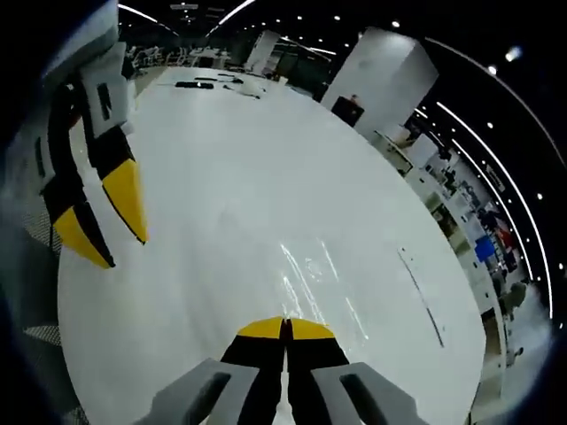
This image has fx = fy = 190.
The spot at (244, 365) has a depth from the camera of 5.8cm.
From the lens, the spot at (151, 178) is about 21.7cm away.
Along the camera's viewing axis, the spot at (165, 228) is 18.7cm out.
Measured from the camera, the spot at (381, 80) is 160.0cm away.
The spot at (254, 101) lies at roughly 61.4cm from the camera.
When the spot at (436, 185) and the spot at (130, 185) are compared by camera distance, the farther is the spot at (436, 185).
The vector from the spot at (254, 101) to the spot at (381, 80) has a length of 218.6cm.
